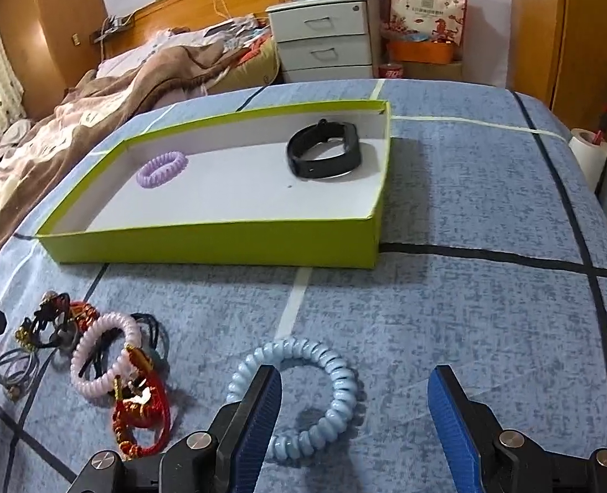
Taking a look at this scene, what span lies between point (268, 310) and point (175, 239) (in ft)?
0.223

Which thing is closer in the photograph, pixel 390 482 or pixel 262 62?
pixel 390 482

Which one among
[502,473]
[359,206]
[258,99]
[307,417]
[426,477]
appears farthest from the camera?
[258,99]

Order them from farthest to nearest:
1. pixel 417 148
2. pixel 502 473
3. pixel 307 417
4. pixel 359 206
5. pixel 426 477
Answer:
1. pixel 417 148
2. pixel 359 206
3. pixel 307 417
4. pixel 426 477
5. pixel 502 473

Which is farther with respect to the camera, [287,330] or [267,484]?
[287,330]

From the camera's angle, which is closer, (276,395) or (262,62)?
(276,395)

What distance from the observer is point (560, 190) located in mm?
183

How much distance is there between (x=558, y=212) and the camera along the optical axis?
169mm

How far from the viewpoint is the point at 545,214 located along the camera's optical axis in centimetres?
17.0

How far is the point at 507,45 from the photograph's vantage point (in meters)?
1.252

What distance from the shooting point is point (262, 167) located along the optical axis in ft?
0.857

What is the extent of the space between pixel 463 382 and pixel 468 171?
0.152 m

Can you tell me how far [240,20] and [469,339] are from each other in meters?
1.777

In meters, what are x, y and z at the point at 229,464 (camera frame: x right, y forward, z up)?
(-0.019, 0.067, -0.050)

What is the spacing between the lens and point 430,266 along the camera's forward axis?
0.161 m

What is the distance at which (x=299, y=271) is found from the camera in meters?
0.178

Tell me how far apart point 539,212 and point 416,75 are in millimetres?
1464

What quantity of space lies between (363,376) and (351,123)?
0.203 meters

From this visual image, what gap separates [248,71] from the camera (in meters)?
1.174

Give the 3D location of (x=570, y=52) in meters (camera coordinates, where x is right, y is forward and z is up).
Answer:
(0.688, 0.605, 0.572)

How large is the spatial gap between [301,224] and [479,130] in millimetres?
199

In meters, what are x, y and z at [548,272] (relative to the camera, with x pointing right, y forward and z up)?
(0.124, 0.142, -0.010)

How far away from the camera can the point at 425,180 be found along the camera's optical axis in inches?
8.40
